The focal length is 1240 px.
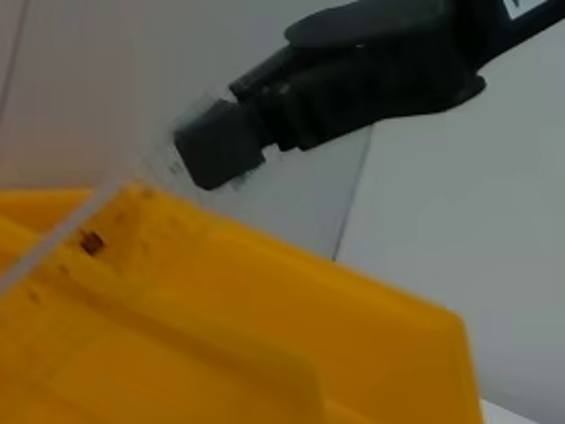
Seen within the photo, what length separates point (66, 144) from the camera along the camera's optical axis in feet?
1.911

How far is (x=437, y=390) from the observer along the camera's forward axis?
555 mm

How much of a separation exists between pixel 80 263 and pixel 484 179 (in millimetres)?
428

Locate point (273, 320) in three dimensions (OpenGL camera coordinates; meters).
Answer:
(-0.004, -0.051, -0.592)

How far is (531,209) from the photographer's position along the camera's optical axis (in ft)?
2.759

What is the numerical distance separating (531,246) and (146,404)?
16.78 inches

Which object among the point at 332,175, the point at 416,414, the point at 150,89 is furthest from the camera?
the point at 332,175

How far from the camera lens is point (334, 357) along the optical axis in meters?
0.577

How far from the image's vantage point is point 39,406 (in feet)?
1.671

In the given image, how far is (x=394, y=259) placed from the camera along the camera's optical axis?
88.9 cm

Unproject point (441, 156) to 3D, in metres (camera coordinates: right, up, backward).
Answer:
(0.111, 0.039, -0.867)

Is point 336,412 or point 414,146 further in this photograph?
point 414,146

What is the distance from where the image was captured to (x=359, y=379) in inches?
22.48

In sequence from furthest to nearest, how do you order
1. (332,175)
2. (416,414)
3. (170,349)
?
(332,175), (416,414), (170,349)

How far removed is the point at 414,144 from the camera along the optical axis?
876mm

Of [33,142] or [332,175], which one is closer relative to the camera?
[33,142]

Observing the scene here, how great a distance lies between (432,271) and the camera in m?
0.876

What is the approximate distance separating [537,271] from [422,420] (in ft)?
1.017

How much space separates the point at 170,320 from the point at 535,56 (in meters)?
0.445

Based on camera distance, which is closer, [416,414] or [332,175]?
[416,414]

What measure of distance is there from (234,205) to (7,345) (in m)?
0.256

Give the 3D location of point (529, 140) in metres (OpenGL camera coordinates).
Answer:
(0.168, 0.049, -0.838)

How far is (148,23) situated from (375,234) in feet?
1.098
